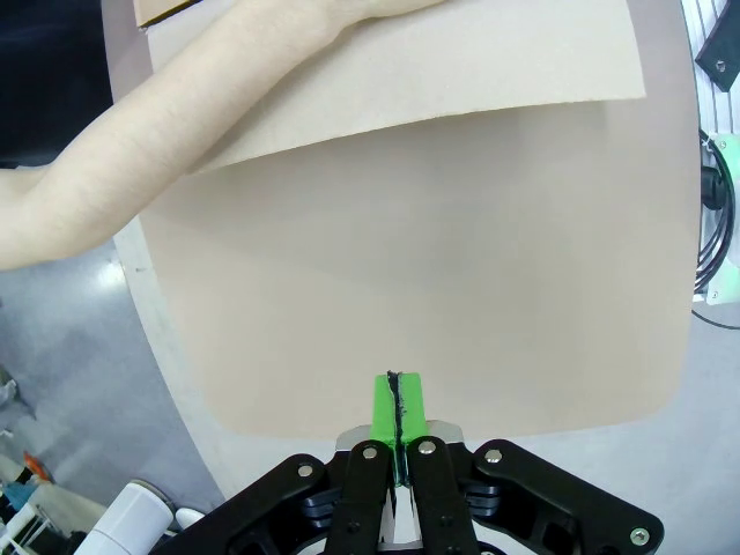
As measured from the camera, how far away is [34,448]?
104.58 inches

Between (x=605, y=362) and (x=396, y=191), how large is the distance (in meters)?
0.280

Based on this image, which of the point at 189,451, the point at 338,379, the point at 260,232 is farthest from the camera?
the point at 189,451

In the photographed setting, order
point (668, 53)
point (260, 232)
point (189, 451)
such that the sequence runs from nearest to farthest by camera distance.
point (668, 53), point (260, 232), point (189, 451)

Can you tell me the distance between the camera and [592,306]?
14.47 inches

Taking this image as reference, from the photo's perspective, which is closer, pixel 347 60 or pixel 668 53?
pixel 347 60

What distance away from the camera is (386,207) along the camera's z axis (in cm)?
37.6

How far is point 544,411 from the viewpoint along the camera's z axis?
423mm

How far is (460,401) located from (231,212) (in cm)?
31.7

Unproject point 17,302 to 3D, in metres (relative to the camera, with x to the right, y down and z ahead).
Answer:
(-2.142, 0.122, 1.918)

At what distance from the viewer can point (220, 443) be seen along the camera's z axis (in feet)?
6.023

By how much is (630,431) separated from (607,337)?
4.172ft

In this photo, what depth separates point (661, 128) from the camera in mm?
290

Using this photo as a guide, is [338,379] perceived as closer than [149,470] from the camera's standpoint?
Yes

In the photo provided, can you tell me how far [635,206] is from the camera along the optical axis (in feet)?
1.059

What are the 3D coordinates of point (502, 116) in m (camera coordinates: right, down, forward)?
(0.114, -0.141, 0.323)

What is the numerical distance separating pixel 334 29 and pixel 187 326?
39.5 cm

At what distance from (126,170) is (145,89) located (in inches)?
1.96

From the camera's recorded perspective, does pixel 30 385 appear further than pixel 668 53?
Yes

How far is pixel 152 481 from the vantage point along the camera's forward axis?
2.180m

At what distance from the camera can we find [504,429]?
0.442 m

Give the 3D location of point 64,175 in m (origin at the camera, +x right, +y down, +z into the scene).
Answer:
(-0.194, -0.069, 0.212)
